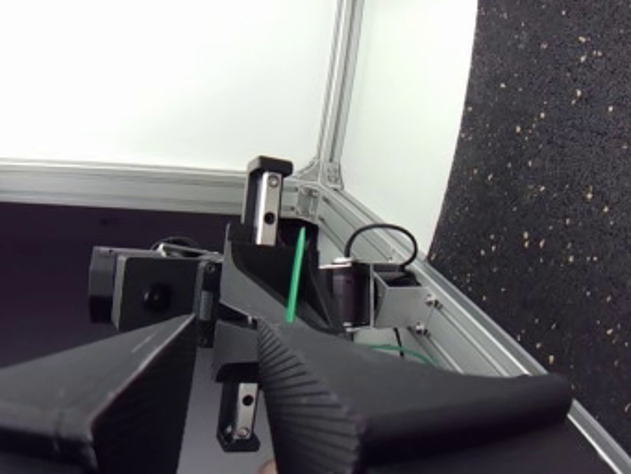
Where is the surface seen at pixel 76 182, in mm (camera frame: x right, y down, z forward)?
(-440, -100, 687)

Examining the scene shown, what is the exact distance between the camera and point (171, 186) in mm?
747

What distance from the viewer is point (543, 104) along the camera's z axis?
0.356m

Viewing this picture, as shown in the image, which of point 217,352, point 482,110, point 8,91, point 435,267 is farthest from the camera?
point 8,91

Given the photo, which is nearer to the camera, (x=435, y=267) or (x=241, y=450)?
(x=241, y=450)

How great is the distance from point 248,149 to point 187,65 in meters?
0.202

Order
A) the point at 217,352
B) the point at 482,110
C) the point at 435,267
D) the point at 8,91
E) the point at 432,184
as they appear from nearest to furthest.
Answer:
the point at 217,352
the point at 482,110
the point at 435,267
the point at 432,184
the point at 8,91

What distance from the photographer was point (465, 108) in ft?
1.530

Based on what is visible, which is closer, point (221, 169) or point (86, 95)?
point (86, 95)

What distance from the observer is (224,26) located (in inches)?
27.20

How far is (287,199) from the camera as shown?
823 mm

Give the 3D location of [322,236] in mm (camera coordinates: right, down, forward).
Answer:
(15, -2, 850)

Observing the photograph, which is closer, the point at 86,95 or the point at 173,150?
the point at 86,95

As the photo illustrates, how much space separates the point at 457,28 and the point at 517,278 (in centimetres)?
31.8

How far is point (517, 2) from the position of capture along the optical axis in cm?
36.5

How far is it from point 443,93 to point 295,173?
0.398 metres

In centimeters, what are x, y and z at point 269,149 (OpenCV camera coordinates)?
(-8.9, -17.4, 81.7)

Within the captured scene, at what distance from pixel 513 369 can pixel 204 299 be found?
306mm

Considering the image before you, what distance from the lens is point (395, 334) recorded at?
0.610 meters

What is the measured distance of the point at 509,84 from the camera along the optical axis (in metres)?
0.395

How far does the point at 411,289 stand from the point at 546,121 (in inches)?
9.62

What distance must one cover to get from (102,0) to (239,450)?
74.0cm

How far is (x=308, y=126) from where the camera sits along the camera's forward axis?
2.708 feet
